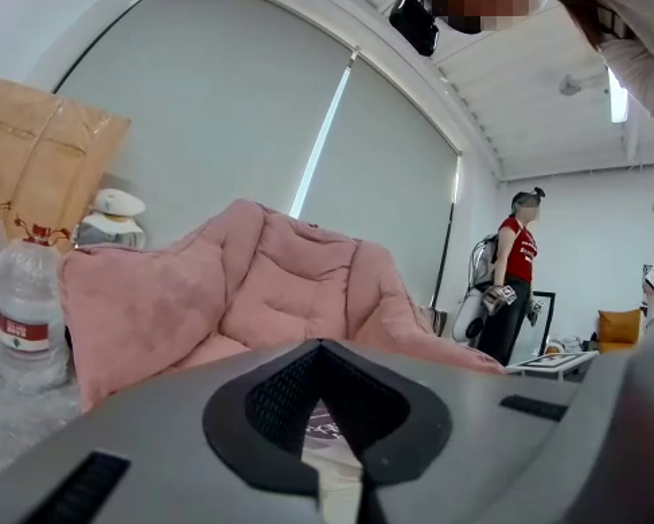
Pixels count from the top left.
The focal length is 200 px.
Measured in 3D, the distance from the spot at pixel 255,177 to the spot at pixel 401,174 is 120.2 centimeters.
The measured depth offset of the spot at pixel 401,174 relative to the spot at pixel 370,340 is 109.4 centimeters.
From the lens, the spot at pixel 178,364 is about 24.9 centimeters away.
